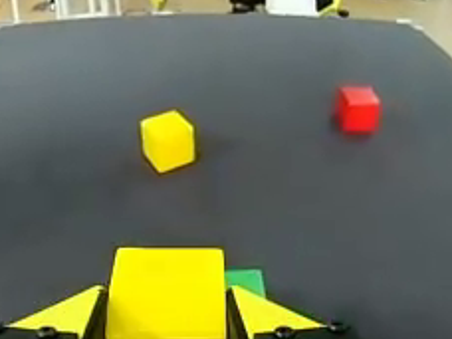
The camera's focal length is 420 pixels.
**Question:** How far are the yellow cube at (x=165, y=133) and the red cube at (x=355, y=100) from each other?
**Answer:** 16.8 centimeters

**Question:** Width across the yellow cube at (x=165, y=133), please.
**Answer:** 4.0 centimeters

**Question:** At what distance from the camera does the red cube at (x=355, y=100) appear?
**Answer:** 33.9 centimeters

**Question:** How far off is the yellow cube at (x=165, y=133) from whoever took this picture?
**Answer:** 30.4 centimeters

